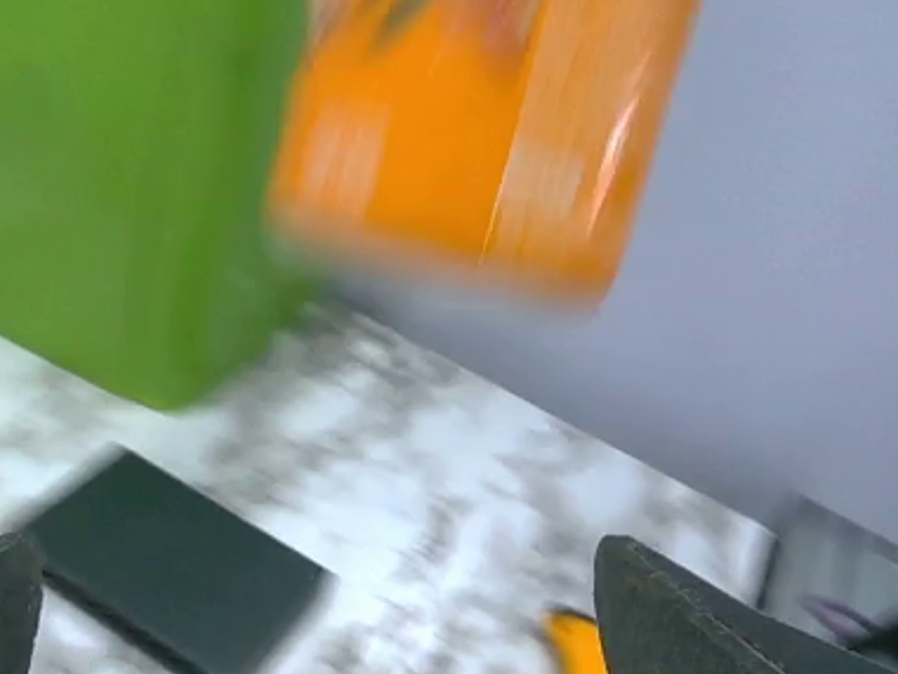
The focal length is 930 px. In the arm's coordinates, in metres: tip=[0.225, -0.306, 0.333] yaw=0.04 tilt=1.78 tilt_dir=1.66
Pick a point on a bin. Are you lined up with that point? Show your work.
Bin: at (102, 15)
Where the gripper would land, going straight down: below the image
Error right in the image ≈ -0.121 m
Error up in the image ≈ 0.413 m
Image right, in the arm's axes = (cos(yaw), sin(yaw)) = (cos(0.04), sin(0.04)) = (0.999, 0.040)
Image up, in the arm's axes = (-sin(yaw), cos(yaw)) = (-0.040, 0.999)
Move = error right × image right + error up × image up = -0.121 × (0.999, 0.040) + 0.413 × (-0.040, 0.999) = (-0.137, 0.408) m
Goal = tip + move = (0.225, -0.306) + (-0.137, 0.408) = (0.088, 0.102) m
Length of the move = √((-0.137)² + 0.408²) = 0.430 m
Lined up (within 0.02 m)? 0.430 ≥ 0.02, so no
